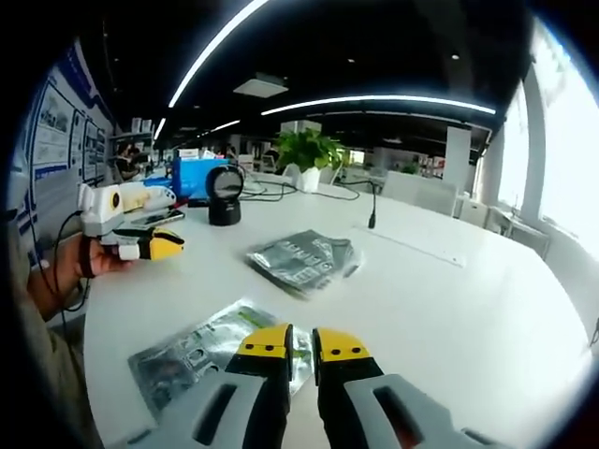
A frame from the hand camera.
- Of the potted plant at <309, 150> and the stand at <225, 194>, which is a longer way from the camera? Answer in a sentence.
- As for the potted plant at <309, 150> and the stand at <225, 194>, the farther away is the potted plant.
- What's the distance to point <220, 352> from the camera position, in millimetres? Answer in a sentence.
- Seen from the camera, point <220, 352> lies at a depth of 137 mm.
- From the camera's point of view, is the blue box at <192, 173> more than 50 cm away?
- Yes
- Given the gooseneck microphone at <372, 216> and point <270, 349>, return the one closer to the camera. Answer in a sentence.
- For the gooseneck microphone at <372, 216> versus point <270, 349>, closer to the camera is point <270, 349>.
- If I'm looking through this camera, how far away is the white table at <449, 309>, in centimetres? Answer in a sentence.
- Looking through the camera, the white table at <449, 309> is about 20.4 cm away.
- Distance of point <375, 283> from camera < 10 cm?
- No
